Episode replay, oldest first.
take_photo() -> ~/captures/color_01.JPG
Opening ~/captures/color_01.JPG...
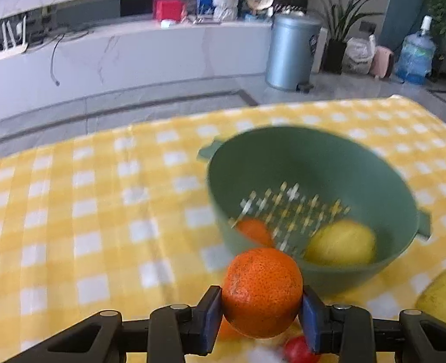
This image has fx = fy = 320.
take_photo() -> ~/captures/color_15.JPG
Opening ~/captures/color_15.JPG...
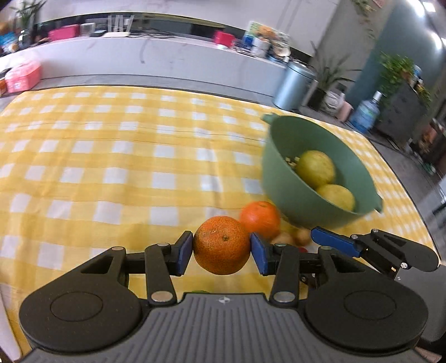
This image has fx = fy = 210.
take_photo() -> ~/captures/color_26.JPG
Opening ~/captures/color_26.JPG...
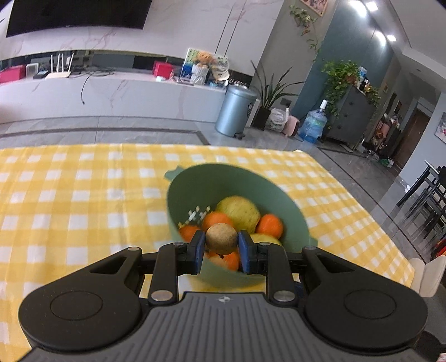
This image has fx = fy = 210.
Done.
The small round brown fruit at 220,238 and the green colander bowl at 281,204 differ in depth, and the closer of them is the small round brown fruit.
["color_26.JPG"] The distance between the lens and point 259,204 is 346 mm.
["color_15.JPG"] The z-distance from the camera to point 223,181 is 286 mm.
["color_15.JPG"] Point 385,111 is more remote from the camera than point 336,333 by 1955 mm.
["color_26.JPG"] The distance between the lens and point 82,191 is 285 mm.
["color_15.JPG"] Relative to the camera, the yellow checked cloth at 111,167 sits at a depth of 242 mm.
